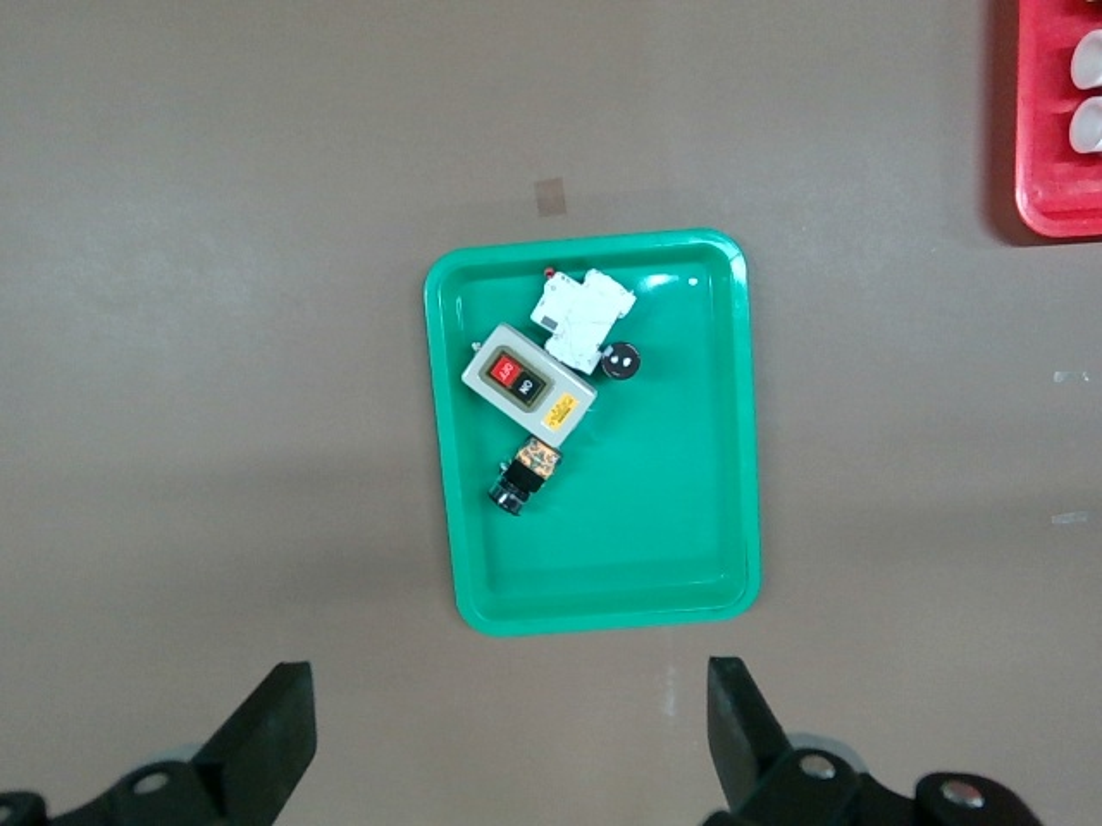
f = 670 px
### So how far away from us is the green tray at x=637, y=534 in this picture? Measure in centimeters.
Looks like 59.6 centimeters.

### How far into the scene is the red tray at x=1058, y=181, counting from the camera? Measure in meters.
0.551 meters, roughly.

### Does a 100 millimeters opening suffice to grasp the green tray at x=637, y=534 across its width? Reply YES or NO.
NO.

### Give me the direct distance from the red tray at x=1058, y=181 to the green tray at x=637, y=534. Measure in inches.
The distance is about 18.1 inches.

